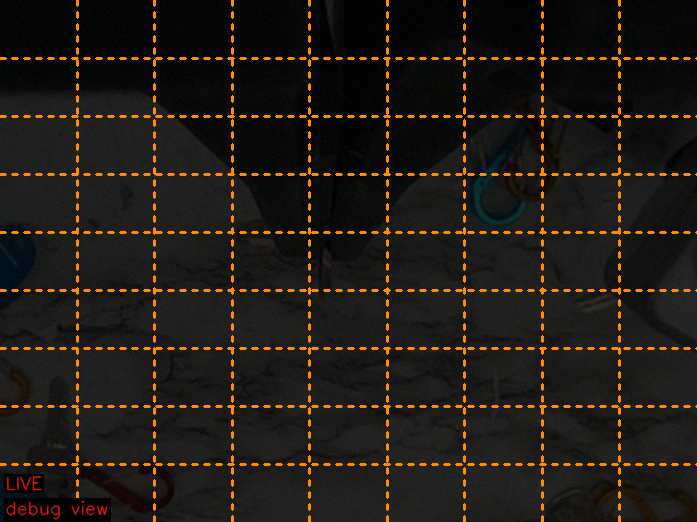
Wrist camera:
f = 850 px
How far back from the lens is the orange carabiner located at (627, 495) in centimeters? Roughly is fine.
40 cm
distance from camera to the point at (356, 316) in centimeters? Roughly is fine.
36 cm
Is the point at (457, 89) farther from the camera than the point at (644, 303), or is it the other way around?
the point at (644, 303)
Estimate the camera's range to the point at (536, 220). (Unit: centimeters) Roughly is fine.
35 cm
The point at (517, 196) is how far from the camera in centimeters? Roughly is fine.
35 cm
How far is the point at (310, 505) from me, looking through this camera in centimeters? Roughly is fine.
38 cm
